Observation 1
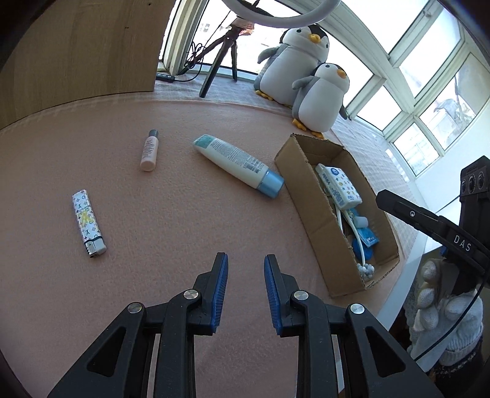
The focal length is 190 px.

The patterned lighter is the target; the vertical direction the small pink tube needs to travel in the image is down.
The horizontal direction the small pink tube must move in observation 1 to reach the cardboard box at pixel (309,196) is right.
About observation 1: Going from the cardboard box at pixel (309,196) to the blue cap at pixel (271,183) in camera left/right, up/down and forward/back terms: 5.7 cm to the left, 1.7 cm up and 0.1 cm forward.
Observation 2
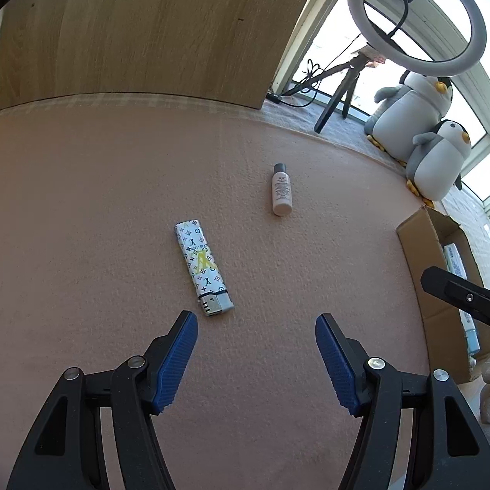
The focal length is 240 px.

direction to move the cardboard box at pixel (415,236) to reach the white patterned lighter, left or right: left
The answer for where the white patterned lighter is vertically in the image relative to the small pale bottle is down.
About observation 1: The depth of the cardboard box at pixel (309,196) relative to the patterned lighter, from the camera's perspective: farther.
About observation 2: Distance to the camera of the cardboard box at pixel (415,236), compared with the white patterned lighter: farther.
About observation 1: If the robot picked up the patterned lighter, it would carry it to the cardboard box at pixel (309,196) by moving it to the right in the frame.
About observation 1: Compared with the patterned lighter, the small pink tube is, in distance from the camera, farther.
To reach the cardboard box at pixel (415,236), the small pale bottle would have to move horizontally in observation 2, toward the right.
